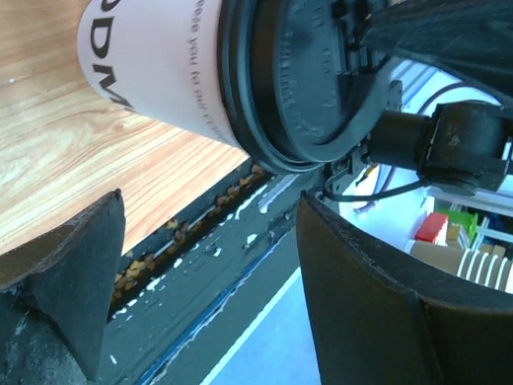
**Question:** From the camera's view, the space between the cup and the black lid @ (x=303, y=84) lies on which side of the black lid, left or right?
A) left B) right
**Answer:** A)

**Question:** If the image were rotated 180 degrees, which side of the cup would the black lid be on, right or left?
A) left B) right
**Answer:** A)

